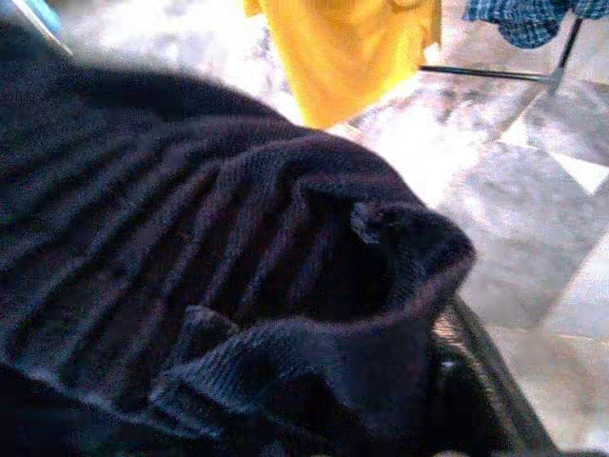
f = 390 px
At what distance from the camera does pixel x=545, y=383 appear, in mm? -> 663mm.
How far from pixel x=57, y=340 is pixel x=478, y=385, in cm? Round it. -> 7cm.
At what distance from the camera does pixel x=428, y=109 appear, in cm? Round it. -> 103cm.
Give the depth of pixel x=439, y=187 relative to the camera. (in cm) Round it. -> 90cm.
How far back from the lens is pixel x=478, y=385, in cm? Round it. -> 6cm.
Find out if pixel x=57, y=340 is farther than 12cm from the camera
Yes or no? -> No.
